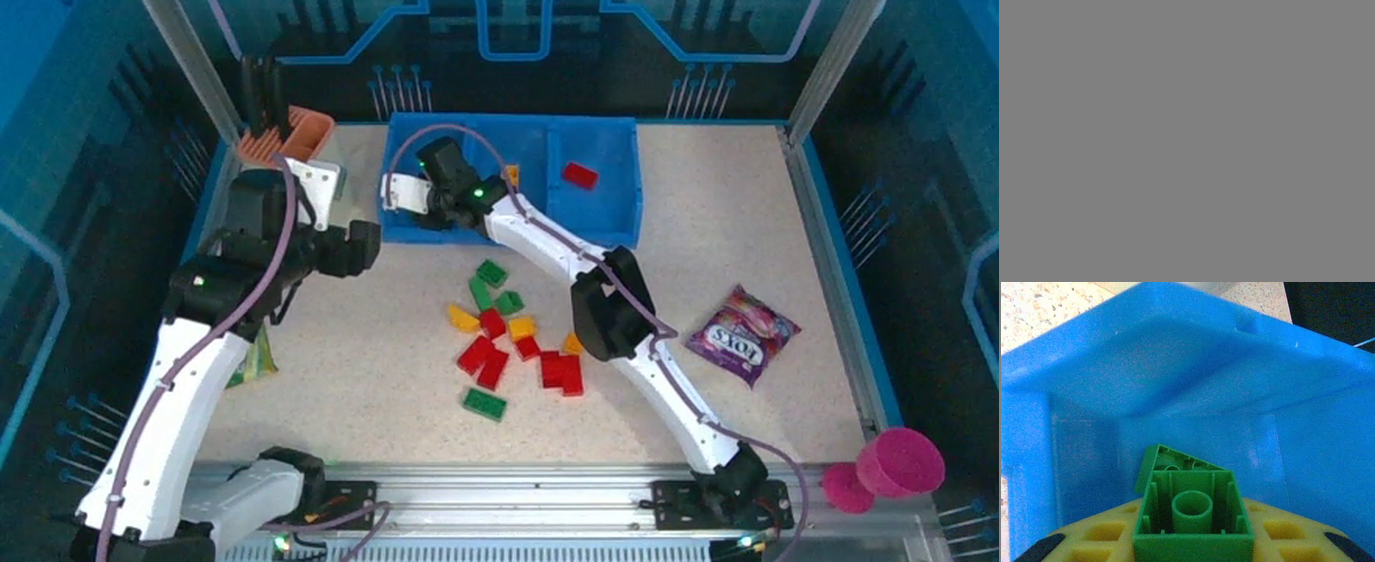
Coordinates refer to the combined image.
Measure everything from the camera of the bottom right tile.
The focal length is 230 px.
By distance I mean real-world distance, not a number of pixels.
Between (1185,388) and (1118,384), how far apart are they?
34 mm

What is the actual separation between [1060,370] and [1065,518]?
95mm

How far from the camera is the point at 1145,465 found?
0.145 metres

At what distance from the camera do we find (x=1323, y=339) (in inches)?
3.95

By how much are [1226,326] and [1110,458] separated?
115 mm

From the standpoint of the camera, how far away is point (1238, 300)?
0.256 meters

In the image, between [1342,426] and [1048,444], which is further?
[1342,426]

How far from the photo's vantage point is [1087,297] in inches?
6.31

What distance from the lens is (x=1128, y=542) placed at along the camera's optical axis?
60 mm

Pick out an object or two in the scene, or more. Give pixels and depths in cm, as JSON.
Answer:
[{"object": "green brick", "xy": [1193, 506], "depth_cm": 8.7}]

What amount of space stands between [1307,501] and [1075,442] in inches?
8.03

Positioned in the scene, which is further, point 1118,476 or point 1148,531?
point 1118,476

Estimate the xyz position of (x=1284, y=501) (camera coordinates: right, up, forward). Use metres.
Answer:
(0.095, -0.077, 0.226)

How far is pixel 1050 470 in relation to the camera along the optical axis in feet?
0.280

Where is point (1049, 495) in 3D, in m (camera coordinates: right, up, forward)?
(-0.051, -0.026, 0.083)

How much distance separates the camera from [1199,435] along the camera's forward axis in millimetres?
189

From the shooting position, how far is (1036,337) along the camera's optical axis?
0.214 feet

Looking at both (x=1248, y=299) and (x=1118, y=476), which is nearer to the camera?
(x=1118, y=476)
